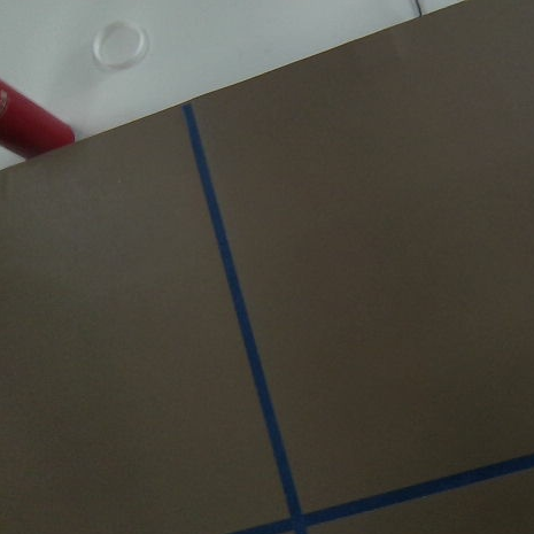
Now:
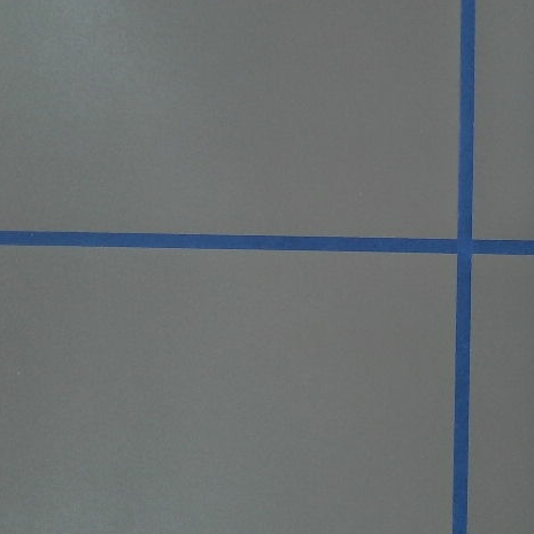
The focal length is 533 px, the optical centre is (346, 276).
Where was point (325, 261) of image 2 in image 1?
out of view
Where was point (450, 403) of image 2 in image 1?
out of view
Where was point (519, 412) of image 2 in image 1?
out of view
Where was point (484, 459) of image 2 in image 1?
out of view
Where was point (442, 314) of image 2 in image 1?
out of view
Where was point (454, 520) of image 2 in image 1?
out of view
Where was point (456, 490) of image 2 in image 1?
out of view
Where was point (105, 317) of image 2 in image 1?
out of view
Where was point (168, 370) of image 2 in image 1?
out of view
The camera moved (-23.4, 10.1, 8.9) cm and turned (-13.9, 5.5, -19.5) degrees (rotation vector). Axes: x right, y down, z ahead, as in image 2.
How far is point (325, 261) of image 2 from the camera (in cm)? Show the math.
In image 1: out of view, so can't triangulate
Depth by eye ≈ 37.3 cm
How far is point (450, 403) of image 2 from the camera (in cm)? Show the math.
In image 1: out of view, so can't triangulate
Depth by eye ≈ 37.0 cm
